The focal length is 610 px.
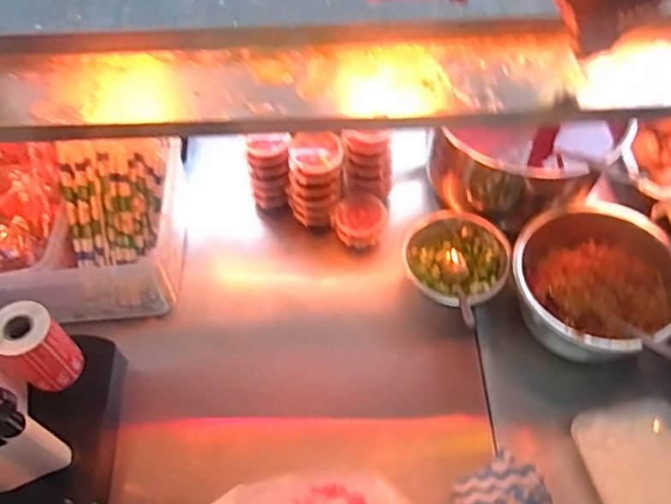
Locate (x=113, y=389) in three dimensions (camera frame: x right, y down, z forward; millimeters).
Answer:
(-253, 157, 689)

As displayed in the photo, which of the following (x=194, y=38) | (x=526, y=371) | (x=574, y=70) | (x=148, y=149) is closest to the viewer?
(x=574, y=70)

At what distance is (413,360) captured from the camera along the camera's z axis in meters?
0.790

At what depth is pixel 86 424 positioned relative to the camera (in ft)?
2.167

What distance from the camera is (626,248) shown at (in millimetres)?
764

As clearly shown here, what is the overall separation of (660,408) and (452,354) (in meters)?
0.234

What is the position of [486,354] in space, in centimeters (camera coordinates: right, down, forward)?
(19.8, 13.6, 79.9)

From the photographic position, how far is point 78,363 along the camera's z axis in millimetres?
688

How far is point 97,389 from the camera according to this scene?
68.4 centimetres

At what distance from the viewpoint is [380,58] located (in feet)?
1.887

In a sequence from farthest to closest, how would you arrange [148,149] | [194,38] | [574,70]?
[148,149] → [194,38] → [574,70]

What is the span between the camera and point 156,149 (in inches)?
28.27

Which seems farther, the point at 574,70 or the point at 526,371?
the point at 526,371

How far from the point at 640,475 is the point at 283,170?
535mm

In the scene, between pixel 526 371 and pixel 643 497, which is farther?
pixel 526 371

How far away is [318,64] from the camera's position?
0.576 metres

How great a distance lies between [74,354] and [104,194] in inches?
7.44

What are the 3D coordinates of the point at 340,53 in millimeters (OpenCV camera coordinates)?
(4, -183, 584)

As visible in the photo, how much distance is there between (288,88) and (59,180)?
334mm

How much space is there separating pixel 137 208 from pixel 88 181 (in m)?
0.063

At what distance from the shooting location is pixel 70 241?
71.8 centimetres

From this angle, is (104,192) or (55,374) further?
(104,192)

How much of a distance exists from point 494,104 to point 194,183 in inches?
30.32
